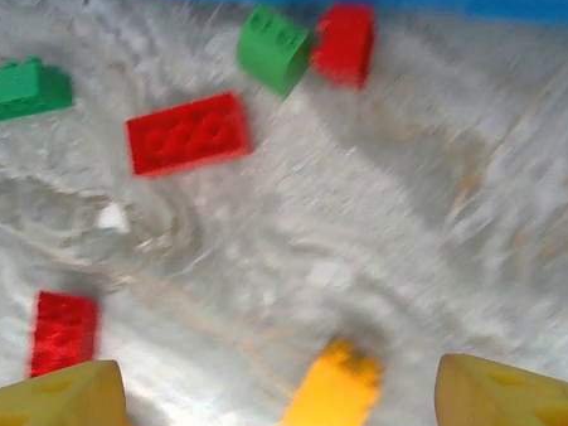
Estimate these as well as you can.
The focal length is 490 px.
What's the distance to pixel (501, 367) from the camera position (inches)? Looks like 3.4in.
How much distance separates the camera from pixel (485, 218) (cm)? Looks like 24.2cm.
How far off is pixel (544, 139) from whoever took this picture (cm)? The camera is 23.6cm from pixel (544, 139).
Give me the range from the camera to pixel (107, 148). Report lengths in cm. It's about 29.3cm away.
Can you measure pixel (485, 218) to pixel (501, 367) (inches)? 6.7in or so.
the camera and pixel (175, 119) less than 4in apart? no
